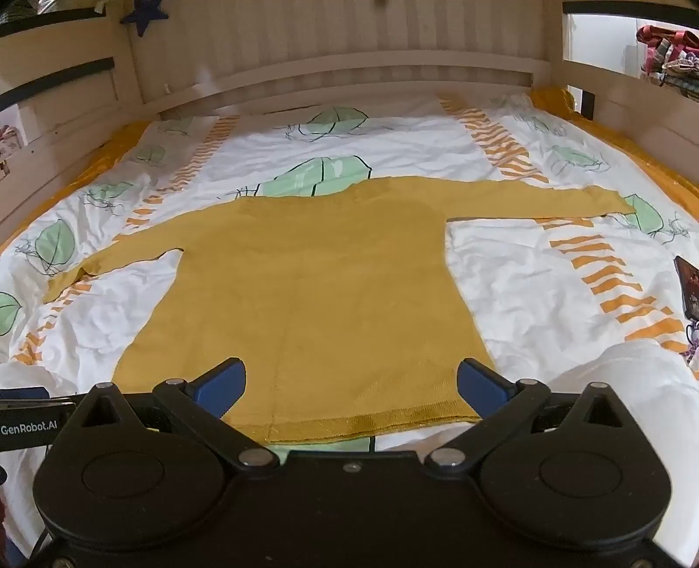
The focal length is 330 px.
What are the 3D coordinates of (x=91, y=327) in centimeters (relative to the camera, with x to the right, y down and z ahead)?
(-37.0, 5.7, 35.0)

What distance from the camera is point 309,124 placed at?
92.6cm

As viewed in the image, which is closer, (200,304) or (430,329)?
(430,329)

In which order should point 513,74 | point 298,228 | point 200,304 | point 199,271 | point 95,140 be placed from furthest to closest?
1. point 513,74
2. point 95,140
3. point 298,228
4. point 199,271
5. point 200,304

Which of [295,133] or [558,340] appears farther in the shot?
[295,133]

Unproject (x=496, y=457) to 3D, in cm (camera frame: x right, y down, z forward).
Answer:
(2.8, 3.3, 5.3)

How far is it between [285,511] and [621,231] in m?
0.54

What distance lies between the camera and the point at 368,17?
3.026 feet

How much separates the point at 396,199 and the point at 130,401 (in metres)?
0.46

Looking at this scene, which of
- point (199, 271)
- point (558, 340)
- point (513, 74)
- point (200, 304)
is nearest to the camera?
point (558, 340)

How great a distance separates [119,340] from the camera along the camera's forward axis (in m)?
0.33

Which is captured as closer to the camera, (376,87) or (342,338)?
(342,338)

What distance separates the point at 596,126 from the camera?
0.72 m

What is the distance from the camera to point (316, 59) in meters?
1.01

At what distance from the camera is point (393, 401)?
0.23 m

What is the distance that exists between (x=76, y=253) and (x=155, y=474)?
77.3cm

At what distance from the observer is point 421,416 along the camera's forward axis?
0.22 m

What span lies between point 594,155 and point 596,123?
351mm

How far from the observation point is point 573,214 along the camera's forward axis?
0.42 meters

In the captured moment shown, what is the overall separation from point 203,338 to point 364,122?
79.9 cm

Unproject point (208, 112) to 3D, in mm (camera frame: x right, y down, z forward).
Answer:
(-605, -726, 1128)

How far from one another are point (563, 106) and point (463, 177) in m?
0.80

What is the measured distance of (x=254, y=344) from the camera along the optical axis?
306 millimetres
